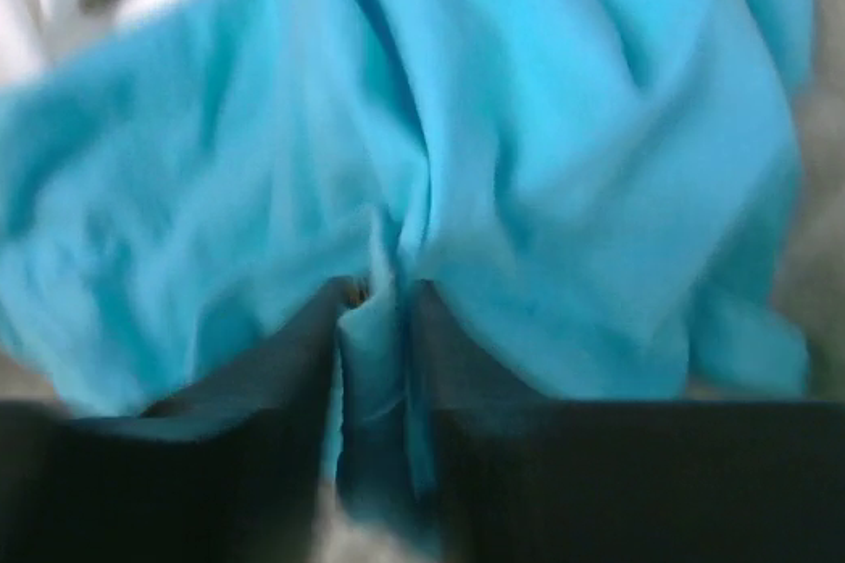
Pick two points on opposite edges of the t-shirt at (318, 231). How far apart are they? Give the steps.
Actual span ≈ 29.6 cm
Edge pixels: (19, 360), (813, 19)
Span in pixels = √((813 − 19)² + (360 − 19)²) = 864 px
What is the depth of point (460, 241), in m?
0.14
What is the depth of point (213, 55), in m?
0.24
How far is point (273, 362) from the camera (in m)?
0.09
